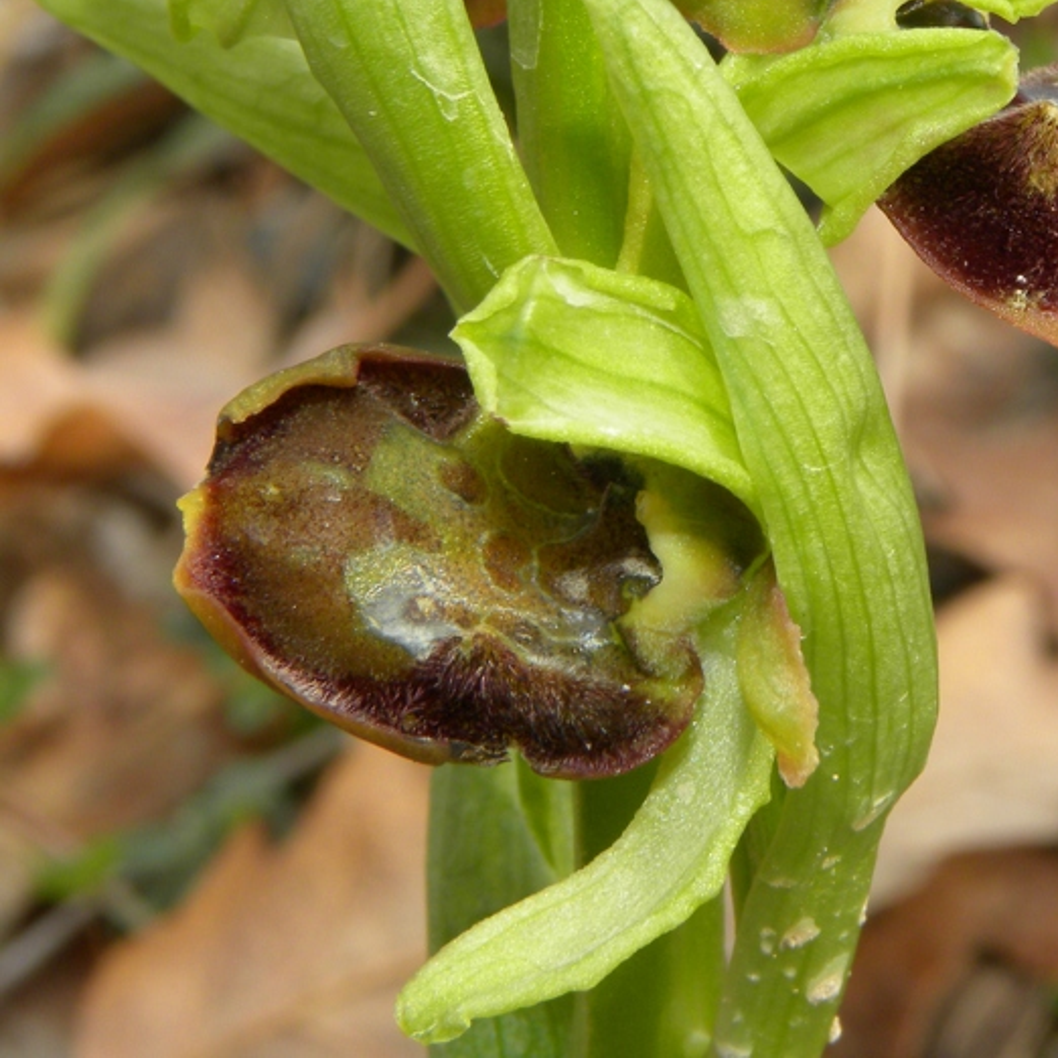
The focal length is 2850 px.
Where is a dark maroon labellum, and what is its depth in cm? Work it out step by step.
Pixel: (430, 570)
Edges: (215, 444), (686, 724)
Apparent span = sqrt((686 - 215)^2 + (724 - 444)^2) = 548 px
Physical span: about 1.3 cm
Distance = focal length * physical span / apparent span = 2850 * 1.3 / 548 = 6.8 cm
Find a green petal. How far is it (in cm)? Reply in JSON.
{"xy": [874, 108], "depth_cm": 6.5}
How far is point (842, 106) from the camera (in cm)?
6.5
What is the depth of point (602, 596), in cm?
6.7
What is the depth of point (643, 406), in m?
0.064
